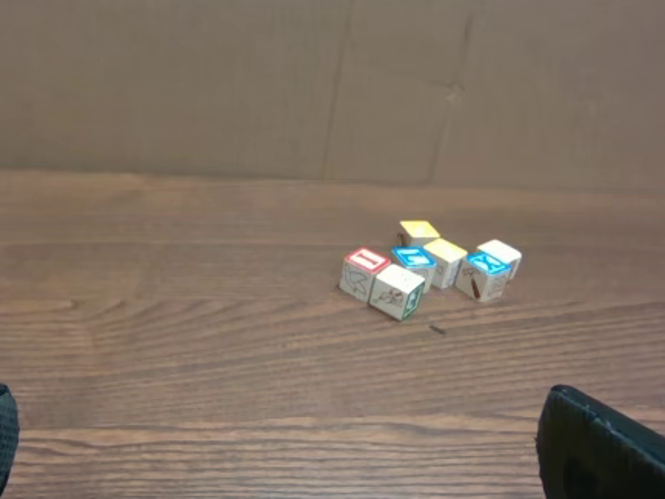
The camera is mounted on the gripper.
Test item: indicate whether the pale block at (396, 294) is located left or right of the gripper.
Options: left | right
right
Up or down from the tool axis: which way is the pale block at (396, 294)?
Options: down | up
down
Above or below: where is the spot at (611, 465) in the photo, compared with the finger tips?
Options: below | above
below
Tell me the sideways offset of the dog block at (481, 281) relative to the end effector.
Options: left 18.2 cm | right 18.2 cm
right 18.2 cm
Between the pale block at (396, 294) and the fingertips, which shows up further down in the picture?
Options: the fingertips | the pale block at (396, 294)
the fingertips
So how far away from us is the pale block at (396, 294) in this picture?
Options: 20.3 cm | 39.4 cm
39.4 cm
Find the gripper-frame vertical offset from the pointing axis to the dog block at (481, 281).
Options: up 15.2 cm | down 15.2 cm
down 15.2 cm
